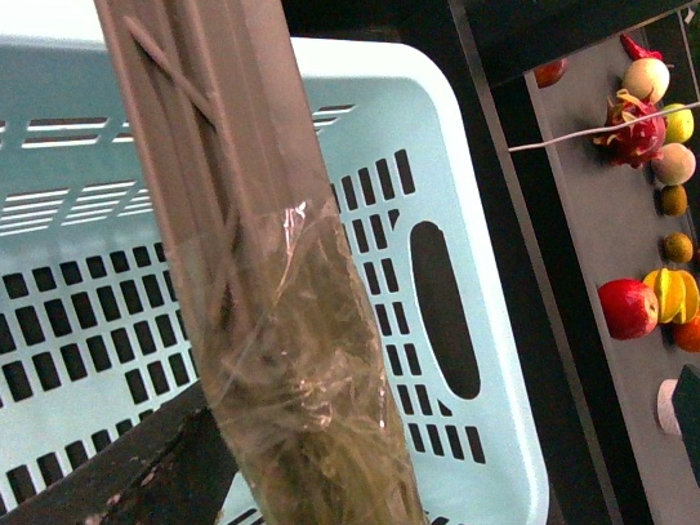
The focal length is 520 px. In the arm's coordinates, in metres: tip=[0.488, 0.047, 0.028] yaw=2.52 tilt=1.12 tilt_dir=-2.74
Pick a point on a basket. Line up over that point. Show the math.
Basket: at (96, 354)
Spot straight below the gripper: (32, 431)
Error right in the picture ≈ 0.021 m
Error up in the picture ≈ 0.047 m
Picture right, in the arm's axes = (cos(yaw), sin(yaw)) = (cos(2.52), sin(2.52)) = (-0.813, 0.582)
Picture up, in the arm's axes = (-sin(yaw), cos(yaw)) = (-0.582, -0.813)
Move = error right × picture right + error up × picture up = 0.021 × (-0.813, 0.582) + 0.047 × (-0.582, -0.813) = (-0.044, -0.026) m
Target = tip + move = (0.488, 0.047) + (-0.044, -0.026) = (0.444, 0.021) m
Distance to move = √((-0.044)² + (-0.026)²) = 0.051 m
Lined up before the move (within 0.02 m)? 0.051 ≥ 0.02, so no
